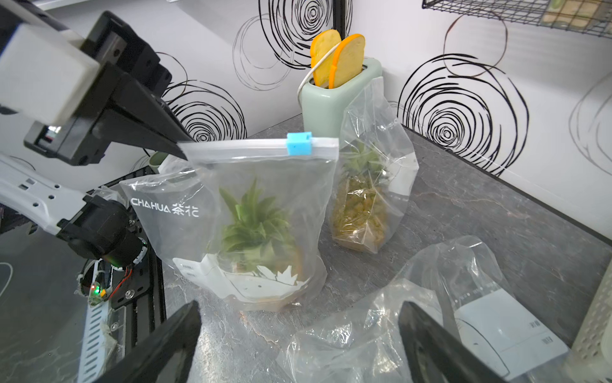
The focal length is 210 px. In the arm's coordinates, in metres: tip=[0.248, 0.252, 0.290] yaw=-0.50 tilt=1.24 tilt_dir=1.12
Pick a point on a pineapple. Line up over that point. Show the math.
Pineapple: at (258, 232)
Going straight down, the gripper lands at: (329, 380)
Gap right in the image ≈ -0.053 m
Gap up in the image ≈ 0.089 m
Image right, in the arm's axes = (cos(yaw), sin(yaw)) = (cos(-0.50), sin(-0.50)) = (0.878, -0.479)
Image up, in the arm's axes = (-sin(yaw), cos(yaw)) = (0.479, 0.878)
Move = gap right × image right + gap up × image up = -0.053 × (0.878, -0.479) + 0.089 × (0.479, 0.878) = (-0.004, 0.104) m
Target = tip + move = (0.248, 0.252) + (-0.004, 0.104) = (0.244, 0.356) m
Length of the move = √((-0.004)² + 0.104²) = 0.104 m
Lined up already (within 0.02 m)? 0.104 ≥ 0.02, so no
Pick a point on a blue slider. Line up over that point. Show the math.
Blue slider: at (299, 143)
Going straight down, the gripper lands at: (329, 380)
Gap right in the image ≈ 0.001 m
Gap up in the image ≈ 0.090 m
Image right, in the arm's axes = (cos(yaw), sin(yaw)) = (cos(-0.50), sin(-0.50)) = (0.878, -0.479)
Image up, in the arm's axes = (-sin(yaw), cos(yaw)) = (0.479, 0.878)
Move = gap right × image right + gap up × image up = 0.001 × (0.878, -0.479) + 0.090 × (0.479, 0.878) = (0.044, 0.079) m
Target = tip + move = (0.248, 0.252) + (0.044, 0.079) = (0.292, 0.331) m
Length of the move = √(0.044² + 0.079²) = 0.090 m
Lined up already (within 0.02 m)? 0.090 ≥ 0.02, so no
